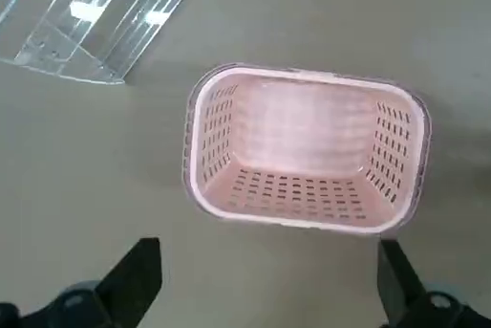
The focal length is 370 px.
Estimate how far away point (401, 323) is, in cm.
8.4
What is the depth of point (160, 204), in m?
0.652
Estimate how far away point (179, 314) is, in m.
0.687
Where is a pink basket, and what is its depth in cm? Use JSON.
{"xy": [303, 148], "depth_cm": 63.0}
